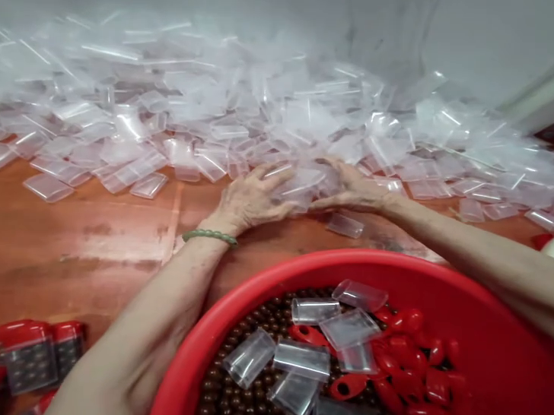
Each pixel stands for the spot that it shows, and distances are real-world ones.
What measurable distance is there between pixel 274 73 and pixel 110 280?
0.481 meters

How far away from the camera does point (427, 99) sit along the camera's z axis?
1.699 ft

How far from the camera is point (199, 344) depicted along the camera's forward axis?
15.6 cm

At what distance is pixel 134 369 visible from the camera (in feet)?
0.525

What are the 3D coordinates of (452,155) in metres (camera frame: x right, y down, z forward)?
(0.321, -0.124, 0.507)

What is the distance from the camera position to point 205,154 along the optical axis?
1.302 ft

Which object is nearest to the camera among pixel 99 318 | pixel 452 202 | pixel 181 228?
pixel 99 318

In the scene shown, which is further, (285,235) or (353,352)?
(285,235)

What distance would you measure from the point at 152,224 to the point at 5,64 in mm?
379

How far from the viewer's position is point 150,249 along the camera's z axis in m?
0.298

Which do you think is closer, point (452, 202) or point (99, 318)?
point (99, 318)

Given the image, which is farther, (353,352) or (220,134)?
(220,134)

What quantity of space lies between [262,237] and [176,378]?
0.229 m

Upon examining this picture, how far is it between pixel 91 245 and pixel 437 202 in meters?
0.564

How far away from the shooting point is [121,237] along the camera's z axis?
300 mm

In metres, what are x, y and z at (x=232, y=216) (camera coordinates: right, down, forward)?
(-0.055, 0.016, 0.288)

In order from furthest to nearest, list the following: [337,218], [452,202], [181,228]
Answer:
[452,202] → [337,218] → [181,228]

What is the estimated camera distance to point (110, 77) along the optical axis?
1.219ft

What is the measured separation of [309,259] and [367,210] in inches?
5.86

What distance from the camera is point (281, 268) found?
20.0 centimetres

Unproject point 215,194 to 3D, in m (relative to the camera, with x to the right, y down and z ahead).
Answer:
(-0.097, -0.025, 0.374)

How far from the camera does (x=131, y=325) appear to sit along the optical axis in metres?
0.182

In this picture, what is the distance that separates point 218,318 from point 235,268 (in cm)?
14.4
